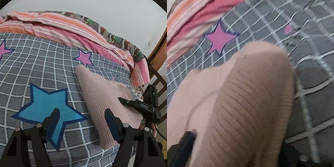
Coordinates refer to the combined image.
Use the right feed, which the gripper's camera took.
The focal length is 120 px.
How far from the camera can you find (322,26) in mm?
162

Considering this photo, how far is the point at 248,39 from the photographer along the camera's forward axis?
26.1cm

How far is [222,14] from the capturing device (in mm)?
317

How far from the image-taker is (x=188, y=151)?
0.254 ft

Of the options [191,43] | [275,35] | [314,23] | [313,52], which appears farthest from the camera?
[191,43]

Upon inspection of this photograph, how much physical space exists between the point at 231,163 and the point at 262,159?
2.5cm

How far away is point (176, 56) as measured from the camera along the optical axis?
1.382ft

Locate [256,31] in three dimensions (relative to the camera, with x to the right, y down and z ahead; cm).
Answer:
(1.6, -11.8, 26.1)

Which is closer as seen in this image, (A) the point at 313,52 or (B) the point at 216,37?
(A) the point at 313,52

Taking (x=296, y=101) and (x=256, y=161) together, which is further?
(x=296, y=101)

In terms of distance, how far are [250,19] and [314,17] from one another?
16.2 cm

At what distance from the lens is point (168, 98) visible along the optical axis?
40.3 cm

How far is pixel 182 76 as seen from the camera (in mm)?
398

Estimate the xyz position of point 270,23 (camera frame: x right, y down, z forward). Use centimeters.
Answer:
(4.7, -13.2, 24.5)

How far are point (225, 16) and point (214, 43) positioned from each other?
0.087 metres

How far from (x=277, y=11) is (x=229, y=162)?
292 millimetres

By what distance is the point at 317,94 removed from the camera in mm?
104
